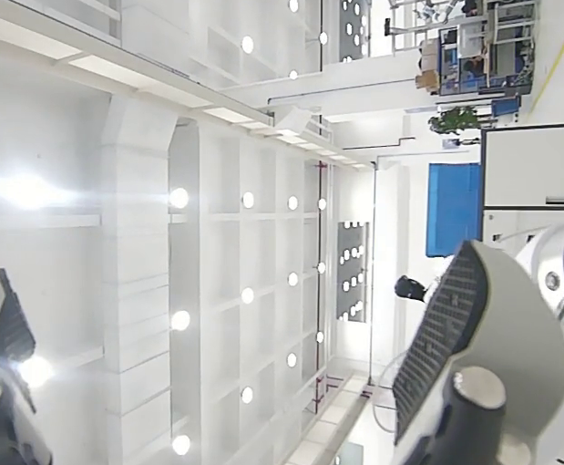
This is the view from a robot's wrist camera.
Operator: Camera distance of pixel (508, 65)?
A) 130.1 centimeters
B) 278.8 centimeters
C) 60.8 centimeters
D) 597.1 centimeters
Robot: D
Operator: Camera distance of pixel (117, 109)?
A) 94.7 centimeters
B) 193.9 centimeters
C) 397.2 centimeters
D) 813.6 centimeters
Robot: C
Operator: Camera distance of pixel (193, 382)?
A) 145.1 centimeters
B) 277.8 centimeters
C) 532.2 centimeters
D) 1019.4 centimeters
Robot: C
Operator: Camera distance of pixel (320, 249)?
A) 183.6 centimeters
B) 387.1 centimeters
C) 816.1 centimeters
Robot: C
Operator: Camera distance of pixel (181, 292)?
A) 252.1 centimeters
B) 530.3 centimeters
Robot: B
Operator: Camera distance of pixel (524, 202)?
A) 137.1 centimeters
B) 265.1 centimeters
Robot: B
